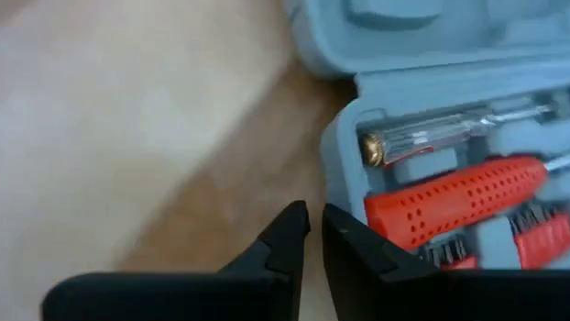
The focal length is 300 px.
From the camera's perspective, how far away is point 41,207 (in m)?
0.091

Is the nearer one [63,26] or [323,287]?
[63,26]

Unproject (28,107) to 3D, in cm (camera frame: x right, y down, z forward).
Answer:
(-7.9, -1.6, 9.2)

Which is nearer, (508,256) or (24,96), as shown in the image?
(24,96)

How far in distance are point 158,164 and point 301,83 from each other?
0.220 ft

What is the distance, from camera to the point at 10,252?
3.45 inches

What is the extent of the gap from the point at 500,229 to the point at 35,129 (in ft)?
0.585

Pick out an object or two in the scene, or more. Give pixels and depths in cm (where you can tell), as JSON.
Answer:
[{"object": "clear-handled screwdriver", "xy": [433, 135]}, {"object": "red-handled tools", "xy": [452, 204], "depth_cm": 11.3}]

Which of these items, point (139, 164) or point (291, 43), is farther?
point (291, 43)

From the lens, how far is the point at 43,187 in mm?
92

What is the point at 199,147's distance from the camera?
11.1 centimetres

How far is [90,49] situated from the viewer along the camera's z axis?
100mm

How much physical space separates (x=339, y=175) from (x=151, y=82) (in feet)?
0.243

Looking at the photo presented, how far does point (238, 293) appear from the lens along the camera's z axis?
3.4 cm

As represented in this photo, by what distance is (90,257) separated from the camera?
3.74 inches

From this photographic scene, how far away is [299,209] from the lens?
0.311 feet

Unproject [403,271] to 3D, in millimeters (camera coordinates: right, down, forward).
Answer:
(24, 22, 58)

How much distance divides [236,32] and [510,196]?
0.440 ft
